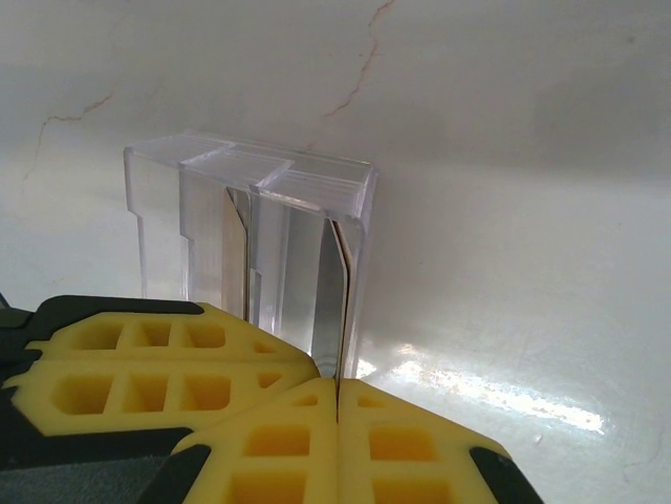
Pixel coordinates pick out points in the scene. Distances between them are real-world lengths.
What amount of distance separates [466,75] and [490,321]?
8.3 cm

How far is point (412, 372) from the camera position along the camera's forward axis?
16.7cm

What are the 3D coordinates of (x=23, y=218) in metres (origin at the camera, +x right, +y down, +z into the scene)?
(-0.222, -0.024, 0.292)

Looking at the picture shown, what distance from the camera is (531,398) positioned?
5.75 inches

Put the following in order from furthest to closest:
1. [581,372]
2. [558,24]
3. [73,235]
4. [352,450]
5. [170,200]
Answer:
[73,235] > [170,200] > [581,372] > [558,24] > [352,450]

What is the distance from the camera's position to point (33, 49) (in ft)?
0.768

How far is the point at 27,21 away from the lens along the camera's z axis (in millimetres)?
229

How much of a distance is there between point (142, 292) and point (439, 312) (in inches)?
7.04

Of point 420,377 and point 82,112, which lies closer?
point 420,377

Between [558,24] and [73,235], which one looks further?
[73,235]

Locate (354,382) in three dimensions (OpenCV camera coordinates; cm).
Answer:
(0.5, 2.8, 8.7)

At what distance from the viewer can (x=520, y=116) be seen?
124 mm

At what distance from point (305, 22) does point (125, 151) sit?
4.74 inches

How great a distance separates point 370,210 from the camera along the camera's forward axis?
0.154 metres

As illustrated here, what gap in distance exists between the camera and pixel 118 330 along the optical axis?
0.103 meters

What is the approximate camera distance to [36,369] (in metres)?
0.084

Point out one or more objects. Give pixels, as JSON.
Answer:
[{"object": "card", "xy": [342, 306]}, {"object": "clear plastic box", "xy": [273, 179]}]

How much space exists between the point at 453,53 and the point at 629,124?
54mm
